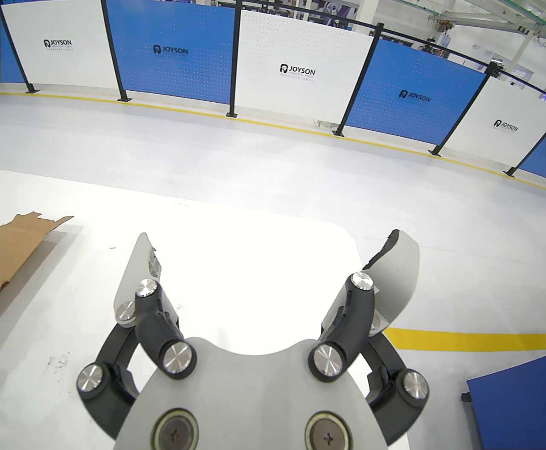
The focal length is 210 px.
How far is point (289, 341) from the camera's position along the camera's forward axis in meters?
0.277

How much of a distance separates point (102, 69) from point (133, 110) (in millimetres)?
621

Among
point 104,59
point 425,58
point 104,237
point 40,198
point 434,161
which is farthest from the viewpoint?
point 434,161

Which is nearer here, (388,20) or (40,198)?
(40,198)

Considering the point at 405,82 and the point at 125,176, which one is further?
the point at 405,82

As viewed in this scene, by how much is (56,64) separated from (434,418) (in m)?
4.323

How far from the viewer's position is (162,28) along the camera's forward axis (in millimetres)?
1916

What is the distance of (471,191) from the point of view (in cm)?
198.6

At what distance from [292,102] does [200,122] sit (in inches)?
43.03

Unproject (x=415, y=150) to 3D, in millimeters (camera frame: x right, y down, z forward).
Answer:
(2074, -1037, 2533)

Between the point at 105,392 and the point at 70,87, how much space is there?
3711mm

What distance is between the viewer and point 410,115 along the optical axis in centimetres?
228.6

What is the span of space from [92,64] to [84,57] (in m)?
0.103

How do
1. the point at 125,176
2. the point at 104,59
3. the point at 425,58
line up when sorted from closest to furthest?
the point at 125,176 → the point at 425,58 → the point at 104,59

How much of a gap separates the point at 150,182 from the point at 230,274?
4.672 ft

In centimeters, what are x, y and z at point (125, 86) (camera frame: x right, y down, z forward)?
(-156.4, -169.0, 231.4)

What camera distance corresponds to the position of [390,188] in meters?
1.816

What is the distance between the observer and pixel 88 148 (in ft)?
5.498

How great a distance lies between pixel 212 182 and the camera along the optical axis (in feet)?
5.109

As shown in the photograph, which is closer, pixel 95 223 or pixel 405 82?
pixel 95 223

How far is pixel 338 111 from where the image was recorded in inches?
92.94

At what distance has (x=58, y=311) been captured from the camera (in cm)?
26.9

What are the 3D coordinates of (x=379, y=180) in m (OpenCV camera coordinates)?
(1.139, -0.453, 1.881)
